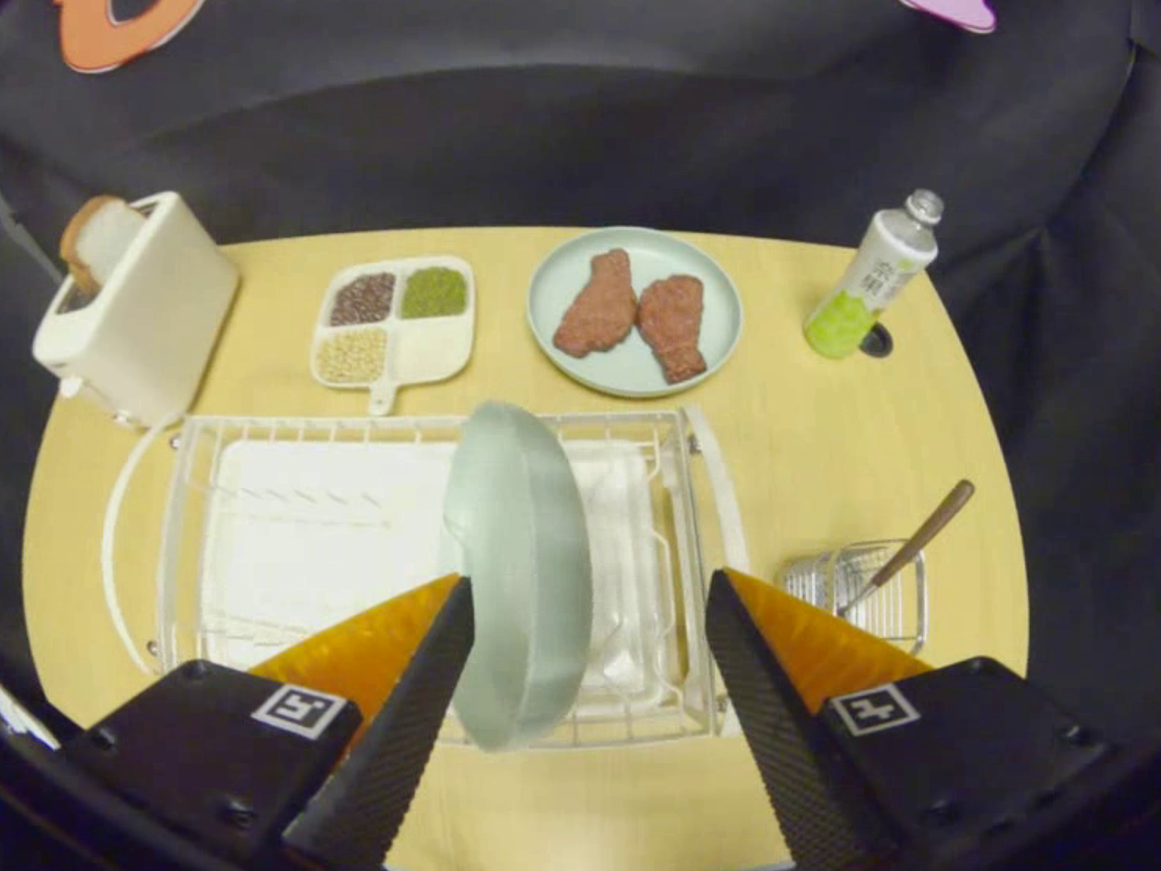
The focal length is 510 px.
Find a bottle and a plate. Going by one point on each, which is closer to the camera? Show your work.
Bottle: pixel (895, 252), depth: about 33.7 cm
Plate: pixel (623, 372), depth: about 45.5 cm
Comparison: 33.7 < 45.5
Closer: bottle
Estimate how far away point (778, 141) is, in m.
0.528
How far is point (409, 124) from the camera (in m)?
0.471
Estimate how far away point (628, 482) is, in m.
0.396
